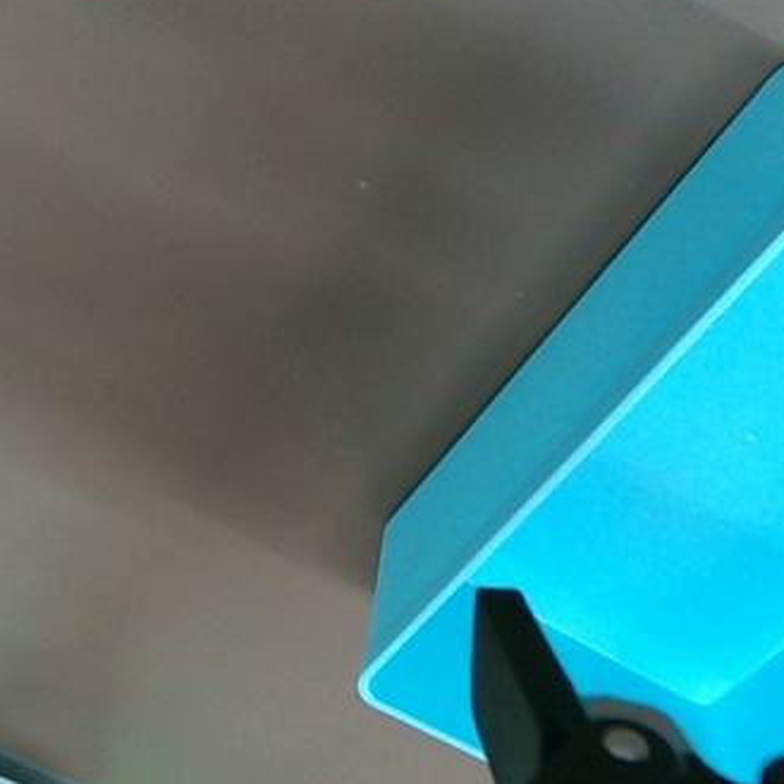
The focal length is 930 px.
Prompt: left/right distance from the fingertips to the bin at (744,486)
Use inches. Roughly is fine. Use a full sentence.
Response: To be in line with the bin at (744,486), the fingertips should slide 10 inches to the right.

Prompt: What's the remaining forward stroke to the bin at (744,486) in inches? Roughly is fine. Use a full sentence.
Response: The gripper's remaining advance to be level with the bin at (744,486) is 11 inches.

